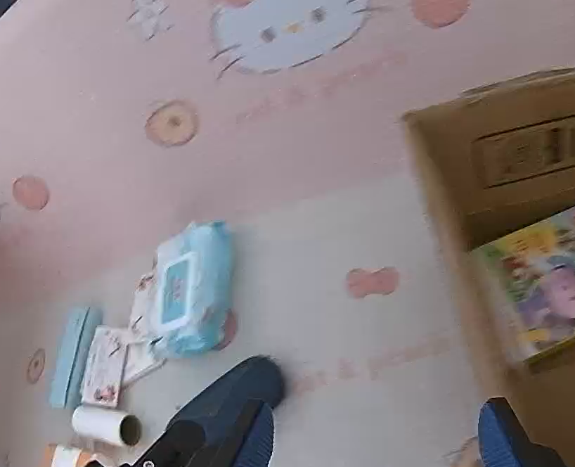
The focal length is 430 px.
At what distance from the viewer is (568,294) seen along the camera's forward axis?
0.33 metres

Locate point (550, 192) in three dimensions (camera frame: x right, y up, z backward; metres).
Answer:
(0.241, 0.045, -0.349)

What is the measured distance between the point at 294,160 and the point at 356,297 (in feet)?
0.66

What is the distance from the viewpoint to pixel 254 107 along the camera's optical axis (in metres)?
0.53

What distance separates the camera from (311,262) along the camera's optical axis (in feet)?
1.68

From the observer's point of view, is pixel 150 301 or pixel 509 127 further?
pixel 150 301

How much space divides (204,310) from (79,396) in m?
0.27

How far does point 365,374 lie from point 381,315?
0.07m

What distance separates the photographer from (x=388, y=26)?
0.45 m

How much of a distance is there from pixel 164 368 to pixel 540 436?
0.44 m

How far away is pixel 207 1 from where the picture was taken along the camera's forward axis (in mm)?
437

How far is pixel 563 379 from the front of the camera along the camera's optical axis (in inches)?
12.03

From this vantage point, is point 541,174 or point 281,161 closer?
point 541,174

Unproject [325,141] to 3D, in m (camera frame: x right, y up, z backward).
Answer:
(0.045, 0.117, -0.540)

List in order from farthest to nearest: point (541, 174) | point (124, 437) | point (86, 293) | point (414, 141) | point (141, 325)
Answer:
point (86, 293) → point (141, 325) → point (124, 437) → point (541, 174) → point (414, 141)

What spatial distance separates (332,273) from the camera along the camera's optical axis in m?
0.49

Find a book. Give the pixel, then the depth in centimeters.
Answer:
(572,279), 33.6 centimeters

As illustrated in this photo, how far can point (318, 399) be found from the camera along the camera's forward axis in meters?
0.42
